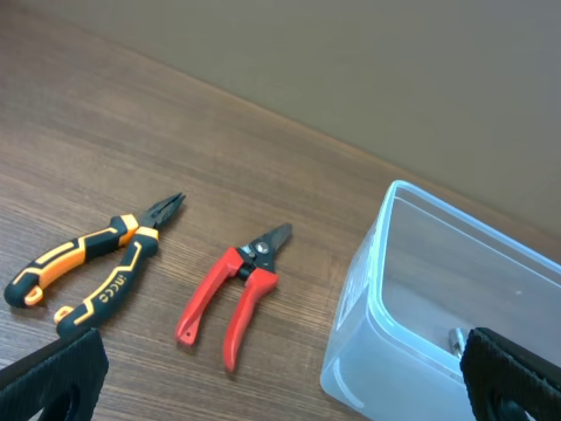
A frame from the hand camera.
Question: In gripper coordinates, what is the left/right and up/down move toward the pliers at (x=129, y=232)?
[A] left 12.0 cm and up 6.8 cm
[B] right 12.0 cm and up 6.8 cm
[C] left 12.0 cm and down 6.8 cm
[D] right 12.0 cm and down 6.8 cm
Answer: C

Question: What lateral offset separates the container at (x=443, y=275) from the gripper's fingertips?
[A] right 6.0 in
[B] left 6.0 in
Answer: A

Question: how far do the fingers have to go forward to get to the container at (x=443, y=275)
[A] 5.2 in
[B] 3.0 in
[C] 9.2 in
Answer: C

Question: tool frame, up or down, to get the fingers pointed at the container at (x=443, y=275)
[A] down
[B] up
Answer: A

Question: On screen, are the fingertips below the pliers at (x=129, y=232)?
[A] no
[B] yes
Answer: B

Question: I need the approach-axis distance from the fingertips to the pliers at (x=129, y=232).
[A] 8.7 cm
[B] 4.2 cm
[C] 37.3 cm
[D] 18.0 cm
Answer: D

